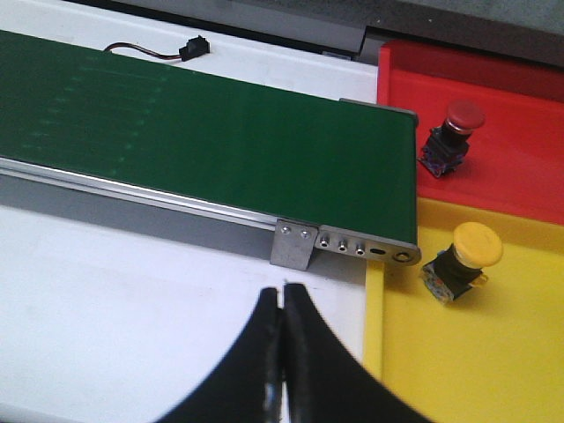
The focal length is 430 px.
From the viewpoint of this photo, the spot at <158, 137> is 14.5 inches away.
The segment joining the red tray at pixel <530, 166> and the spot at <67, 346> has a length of 19.3 inches.
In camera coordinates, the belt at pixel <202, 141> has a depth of 14.7 inches.
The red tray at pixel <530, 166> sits 19.3 inches from the camera.
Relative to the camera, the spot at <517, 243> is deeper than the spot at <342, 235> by 3.5 inches.
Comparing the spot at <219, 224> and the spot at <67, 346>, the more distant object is the spot at <219, 224>.
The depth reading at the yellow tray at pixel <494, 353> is 14.1 inches.
